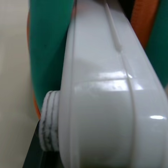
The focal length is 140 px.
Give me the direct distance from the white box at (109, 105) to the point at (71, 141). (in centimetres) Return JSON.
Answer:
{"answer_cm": 2.3}
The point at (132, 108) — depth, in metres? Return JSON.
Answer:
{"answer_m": 0.061}
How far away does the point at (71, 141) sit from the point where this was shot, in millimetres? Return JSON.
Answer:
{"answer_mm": 60}
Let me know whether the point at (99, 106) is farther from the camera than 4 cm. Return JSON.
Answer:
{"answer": true}
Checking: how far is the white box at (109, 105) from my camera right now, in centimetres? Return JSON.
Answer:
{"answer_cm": 6.2}
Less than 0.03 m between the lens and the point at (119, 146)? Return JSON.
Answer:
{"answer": false}
